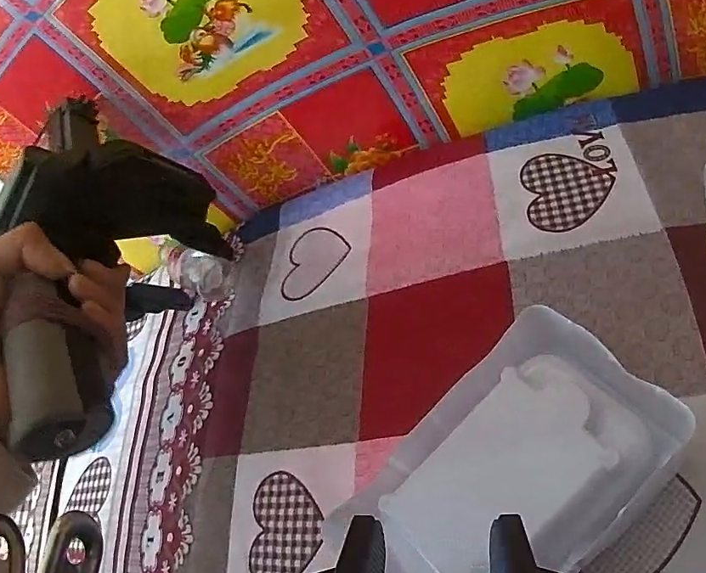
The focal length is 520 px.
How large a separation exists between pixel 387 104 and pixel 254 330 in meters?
0.154

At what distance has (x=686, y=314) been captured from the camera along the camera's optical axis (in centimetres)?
17.1

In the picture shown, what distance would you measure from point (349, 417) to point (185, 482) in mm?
113

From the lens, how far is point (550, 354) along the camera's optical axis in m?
0.167

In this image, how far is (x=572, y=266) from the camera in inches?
8.34

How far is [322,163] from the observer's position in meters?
0.342

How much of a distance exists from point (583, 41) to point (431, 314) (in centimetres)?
17.4

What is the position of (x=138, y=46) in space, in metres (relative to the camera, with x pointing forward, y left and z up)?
(0.267, 0.128, 0.145)

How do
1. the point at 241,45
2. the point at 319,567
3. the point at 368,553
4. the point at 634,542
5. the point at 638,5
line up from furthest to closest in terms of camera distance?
the point at 241,45, the point at 638,5, the point at 319,567, the point at 634,542, the point at 368,553

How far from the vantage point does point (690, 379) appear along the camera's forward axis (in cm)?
15.6

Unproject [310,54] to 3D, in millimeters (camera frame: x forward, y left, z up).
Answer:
(276, 28, 132)

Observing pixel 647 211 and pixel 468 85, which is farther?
pixel 468 85

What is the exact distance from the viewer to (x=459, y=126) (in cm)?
30.7

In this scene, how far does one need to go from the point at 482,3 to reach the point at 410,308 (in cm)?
16.5

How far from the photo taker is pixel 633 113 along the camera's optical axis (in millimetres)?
245

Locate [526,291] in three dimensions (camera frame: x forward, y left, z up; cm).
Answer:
(21.8, -7.4, -0.1)

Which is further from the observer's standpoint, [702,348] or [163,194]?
[163,194]

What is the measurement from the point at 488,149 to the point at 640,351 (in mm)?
154

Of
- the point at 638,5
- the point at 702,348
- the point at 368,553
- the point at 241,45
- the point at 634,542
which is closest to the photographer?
the point at 368,553

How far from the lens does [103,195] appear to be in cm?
21.4

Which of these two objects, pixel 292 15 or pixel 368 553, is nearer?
pixel 368 553

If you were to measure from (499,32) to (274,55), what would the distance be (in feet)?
0.401

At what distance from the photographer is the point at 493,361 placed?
0.576 feet
